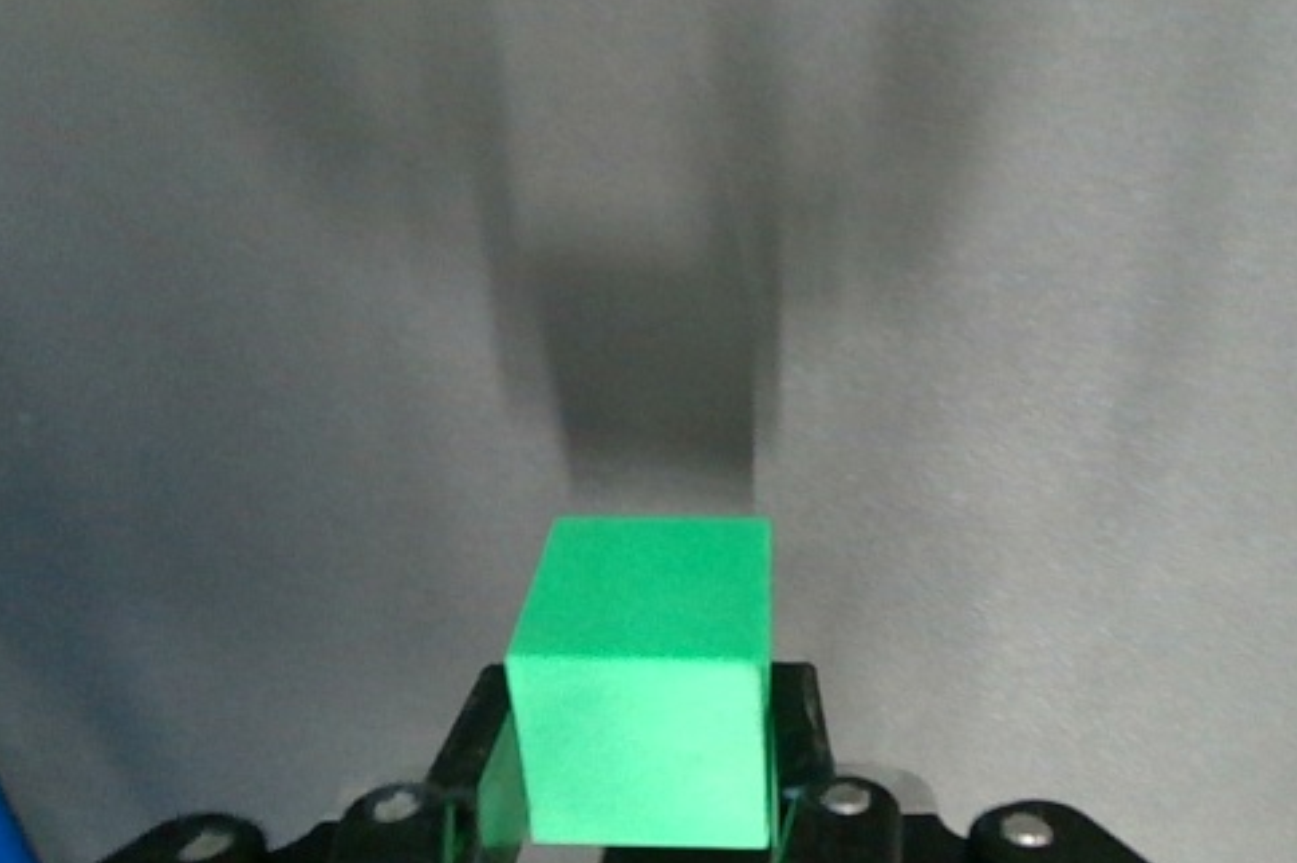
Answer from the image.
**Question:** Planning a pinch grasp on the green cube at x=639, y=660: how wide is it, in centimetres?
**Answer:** Approximately 3.5 cm.

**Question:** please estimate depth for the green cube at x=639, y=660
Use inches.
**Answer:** I'd say 5.4 in.

